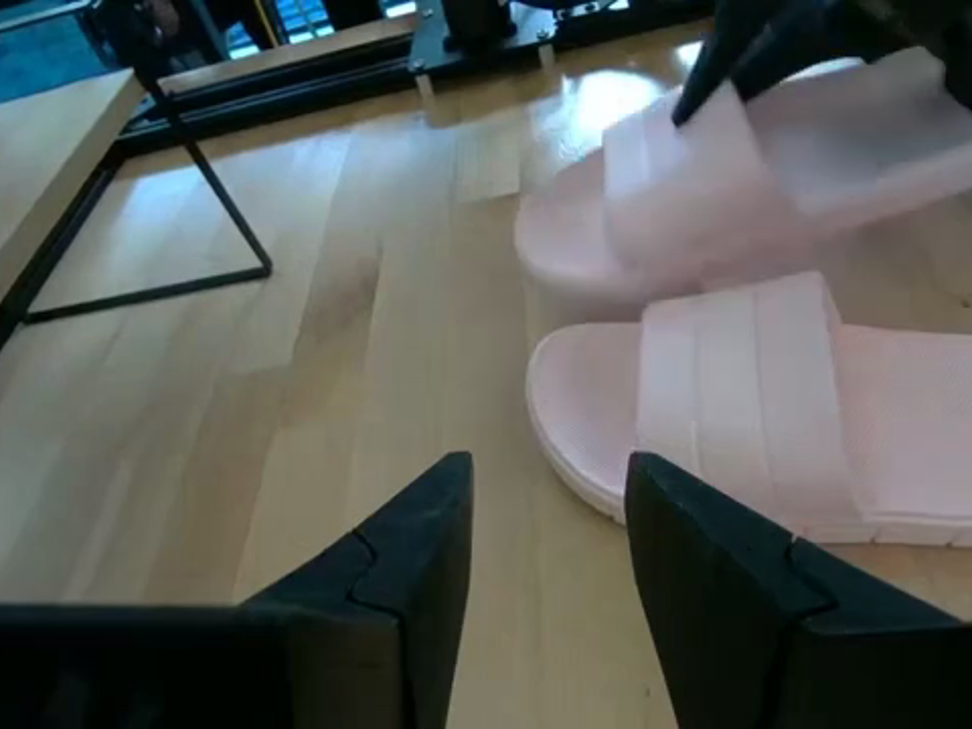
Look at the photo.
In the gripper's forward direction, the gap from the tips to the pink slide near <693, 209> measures 19.7 cm.
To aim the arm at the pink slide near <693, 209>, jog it 7.7 cm right and 2.4 cm up.
